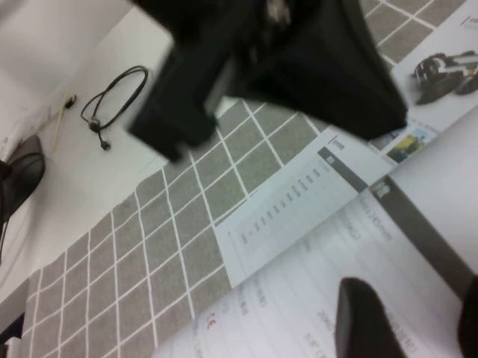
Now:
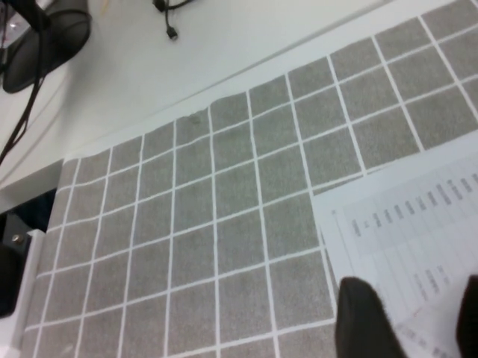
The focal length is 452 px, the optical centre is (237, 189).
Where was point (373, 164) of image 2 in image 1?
[252, 188]
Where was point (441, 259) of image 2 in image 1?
[300, 237]
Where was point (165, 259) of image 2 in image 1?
[114, 321]
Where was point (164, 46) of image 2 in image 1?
[101, 157]
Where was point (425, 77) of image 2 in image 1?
[278, 115]
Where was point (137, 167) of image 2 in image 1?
[86, 258]
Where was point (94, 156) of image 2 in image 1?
[53, 263]
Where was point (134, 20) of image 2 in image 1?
[77, 147]
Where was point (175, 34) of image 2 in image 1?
[108, 146]
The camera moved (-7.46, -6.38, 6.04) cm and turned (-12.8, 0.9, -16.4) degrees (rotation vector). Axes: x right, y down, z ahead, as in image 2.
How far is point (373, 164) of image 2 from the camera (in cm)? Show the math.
Match in image 1: (252, 188)
Lens distortion: small
Corrected for the turn = (252, 188) rotated by (12.8, -0.9, 16.4) degrees = (260, 90)
Parallax in x = 260 − 373 = -113 px
Pixels from centre = 260 − 237 = 23 px
Depth = (focal length × move right − pixels from centre × move ahead) / parallax = (452 × (-7.46) − 23 × 6.04) / (-113) = (-3371.92 − 138.92) / (-113) = -3510.84 / (-113) = 31.1 cm
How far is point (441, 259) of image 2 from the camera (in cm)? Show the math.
Match in image 1: (300, 237)
Lens distortion: small
Corrected for the turn = (300, 237) rotated by (12.8, -0.9, 16.4) degrees = (291, 152)
Parallax in x = 291 − 441 = -150 px
Pixels from centre = 291 − 237 = 54 px
Depth = (focal length × move right − pixels from centre × move ahead) / parallax = (452 × (-7.46) − 54 × 6.04) / (-150) = (-3371.92 − 326.16) / (-150) = -3698.08 / (-150) = 24.7 cm
